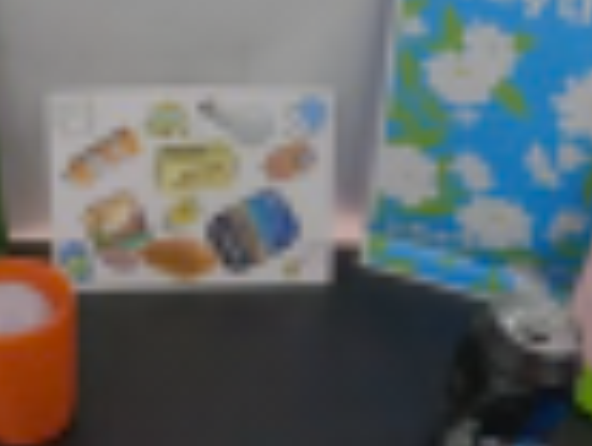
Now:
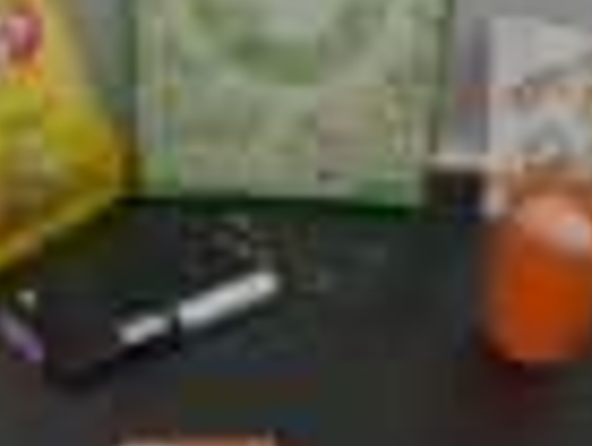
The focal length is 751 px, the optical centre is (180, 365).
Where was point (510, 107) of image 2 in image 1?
[70, 180]
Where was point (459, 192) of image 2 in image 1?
hidden
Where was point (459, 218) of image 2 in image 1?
hidden
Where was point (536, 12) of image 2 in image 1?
[104, 78]
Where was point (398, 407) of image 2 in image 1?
out of view
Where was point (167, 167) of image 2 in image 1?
out of view
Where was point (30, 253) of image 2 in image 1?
out of view
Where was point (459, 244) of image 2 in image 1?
hidden
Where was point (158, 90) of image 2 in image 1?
out of view
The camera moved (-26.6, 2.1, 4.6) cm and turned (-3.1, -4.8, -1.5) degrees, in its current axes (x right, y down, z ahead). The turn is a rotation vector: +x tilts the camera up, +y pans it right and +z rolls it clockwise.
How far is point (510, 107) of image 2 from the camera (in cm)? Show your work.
Match in image 1: (70, 180)
Lens distortion: too large to triangulate
Depth by eye ~ 47.7 cm
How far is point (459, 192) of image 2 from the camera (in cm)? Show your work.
Match in image 1: hidden, so can't triangulate
Depth by eye ~ 53.6 cm
